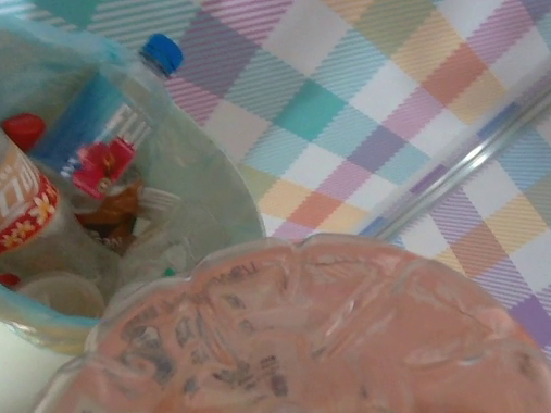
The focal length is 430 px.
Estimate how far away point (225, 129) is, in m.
0.623
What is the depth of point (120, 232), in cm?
41.2
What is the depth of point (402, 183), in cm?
88.9
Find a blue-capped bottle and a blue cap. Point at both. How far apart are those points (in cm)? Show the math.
Blue-capped bottle: at (90, 146), depth ≈ 32.4 cm
Blue cap: at (160, 48), depth ≈ 35.2 cm
Offset in the image plane ≈ 9.8 cm
Depth offset = 35.2 - 32.4 = 2.8 cm
Distance = √(offset in the image plane² + depth offset²) = √(9.8² + 2.8²) = 10.2 cm
